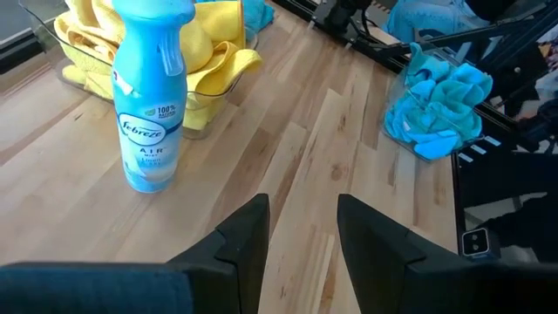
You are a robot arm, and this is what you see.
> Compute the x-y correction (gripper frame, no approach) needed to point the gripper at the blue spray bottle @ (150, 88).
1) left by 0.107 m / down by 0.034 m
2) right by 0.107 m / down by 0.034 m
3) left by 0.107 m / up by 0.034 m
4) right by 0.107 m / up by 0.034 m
3
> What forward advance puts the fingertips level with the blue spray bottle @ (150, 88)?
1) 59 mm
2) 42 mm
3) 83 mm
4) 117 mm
4
